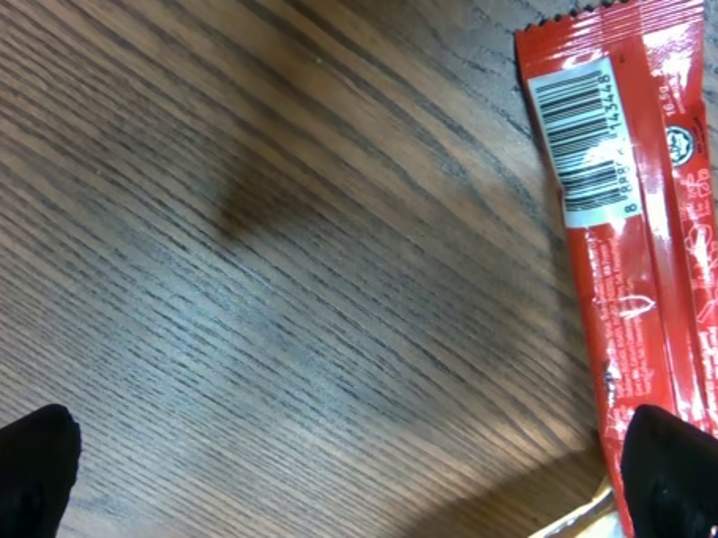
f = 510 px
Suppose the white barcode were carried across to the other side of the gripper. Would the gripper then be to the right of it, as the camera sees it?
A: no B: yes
B
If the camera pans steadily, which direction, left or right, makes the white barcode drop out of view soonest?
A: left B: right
A
